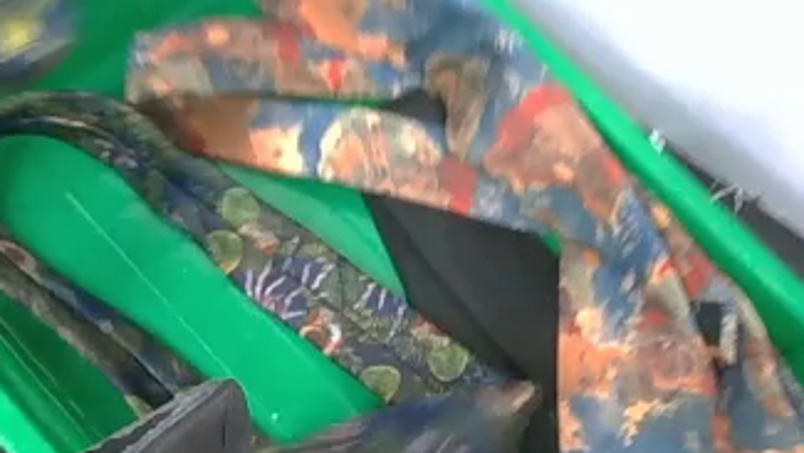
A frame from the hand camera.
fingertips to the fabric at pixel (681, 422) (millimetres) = 241
